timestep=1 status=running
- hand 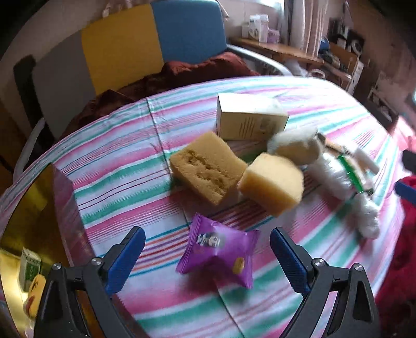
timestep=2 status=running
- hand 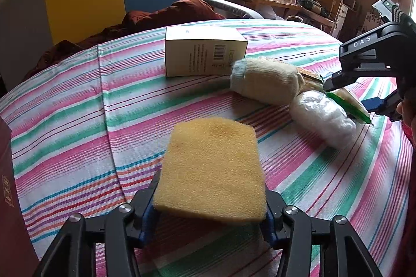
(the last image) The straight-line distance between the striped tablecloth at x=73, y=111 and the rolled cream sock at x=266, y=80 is 8.2 inches.
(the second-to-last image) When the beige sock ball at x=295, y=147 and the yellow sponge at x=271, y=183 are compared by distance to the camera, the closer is the yellow sponge.
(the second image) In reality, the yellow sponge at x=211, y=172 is 2.2 inches wide.
